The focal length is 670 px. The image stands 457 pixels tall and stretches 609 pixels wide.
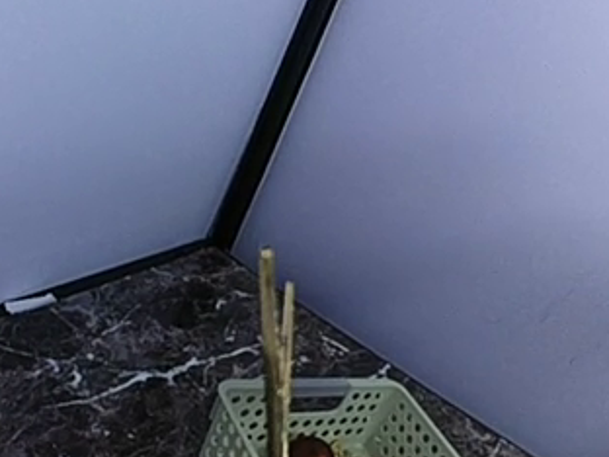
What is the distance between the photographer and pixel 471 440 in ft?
2.51

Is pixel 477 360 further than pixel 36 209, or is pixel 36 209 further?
pixel 477 360

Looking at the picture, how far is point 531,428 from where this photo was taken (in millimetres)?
859

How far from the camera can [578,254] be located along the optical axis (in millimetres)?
794

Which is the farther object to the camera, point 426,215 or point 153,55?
point 426,215

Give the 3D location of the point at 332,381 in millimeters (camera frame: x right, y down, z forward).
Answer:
(27, 143, 615)

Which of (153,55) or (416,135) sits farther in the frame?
(416,135)

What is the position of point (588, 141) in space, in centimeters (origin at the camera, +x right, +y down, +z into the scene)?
(34.6, -10.2, 76.2)

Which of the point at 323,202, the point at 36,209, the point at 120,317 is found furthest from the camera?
the point at 323,202

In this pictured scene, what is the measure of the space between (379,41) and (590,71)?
279mm

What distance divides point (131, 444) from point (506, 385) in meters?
0.53

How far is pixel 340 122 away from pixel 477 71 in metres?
0.20

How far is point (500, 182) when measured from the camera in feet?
2.71

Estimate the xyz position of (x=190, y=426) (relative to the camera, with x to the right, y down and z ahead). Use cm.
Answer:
(-10.4, 18.5, 60.0)

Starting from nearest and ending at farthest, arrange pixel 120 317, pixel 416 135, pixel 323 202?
pixel 120 317 → pixel 416 135 → pixel 323 202

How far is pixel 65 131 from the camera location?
0.61 metres

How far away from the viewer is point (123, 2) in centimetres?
58.9

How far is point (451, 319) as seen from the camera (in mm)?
888

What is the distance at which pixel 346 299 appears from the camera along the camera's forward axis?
0.96 m

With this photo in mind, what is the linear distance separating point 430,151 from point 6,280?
1.774 feet

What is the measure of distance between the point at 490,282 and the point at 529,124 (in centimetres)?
21.0

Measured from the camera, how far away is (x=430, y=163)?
0.86 meters

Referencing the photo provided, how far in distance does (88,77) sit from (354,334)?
540mm
